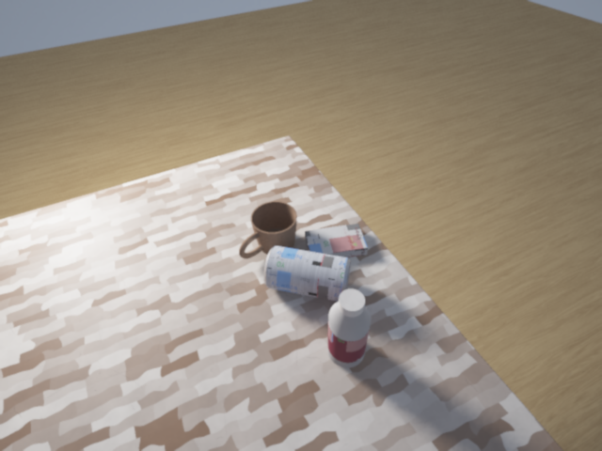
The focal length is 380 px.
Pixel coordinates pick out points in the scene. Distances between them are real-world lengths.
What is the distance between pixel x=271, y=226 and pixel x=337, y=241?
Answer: 12.5 centimeters
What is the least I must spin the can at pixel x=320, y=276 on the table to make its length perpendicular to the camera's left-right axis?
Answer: 74 deg
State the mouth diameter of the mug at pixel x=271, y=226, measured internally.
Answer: 7.2 centimeters
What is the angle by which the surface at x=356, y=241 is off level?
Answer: 0 deg
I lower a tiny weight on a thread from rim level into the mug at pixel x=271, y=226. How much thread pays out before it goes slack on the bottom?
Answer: 5.9 centimeters
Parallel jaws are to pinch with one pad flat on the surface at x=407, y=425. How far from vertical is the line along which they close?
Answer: 0 deg
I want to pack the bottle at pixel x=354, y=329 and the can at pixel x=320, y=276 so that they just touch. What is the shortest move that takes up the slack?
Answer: 3.7 centimeters
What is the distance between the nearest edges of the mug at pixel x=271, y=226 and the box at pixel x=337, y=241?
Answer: 1.6 centimeters
